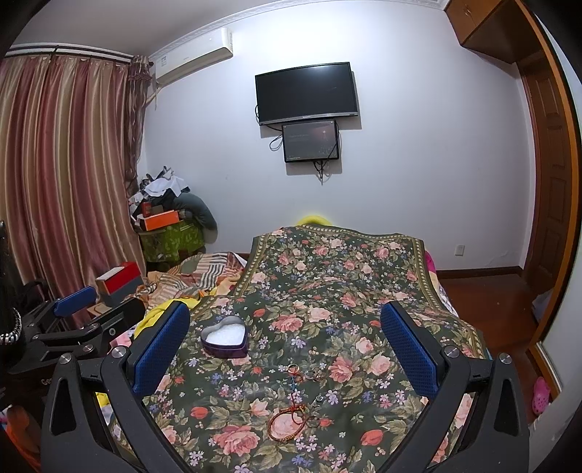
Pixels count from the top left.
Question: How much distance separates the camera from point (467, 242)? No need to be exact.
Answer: ~1.4 meters

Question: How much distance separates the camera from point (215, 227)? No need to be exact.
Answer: ~1.9 meters

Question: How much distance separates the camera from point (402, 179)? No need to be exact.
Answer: ~1.4 meters

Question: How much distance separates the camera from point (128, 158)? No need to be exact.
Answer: ~1.7 meters

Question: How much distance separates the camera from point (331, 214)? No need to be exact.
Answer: ~1.7 meters

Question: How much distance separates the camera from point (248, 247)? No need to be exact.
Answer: ~1.9 meters

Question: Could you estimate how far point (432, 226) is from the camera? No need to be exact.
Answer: ~1.5 meters

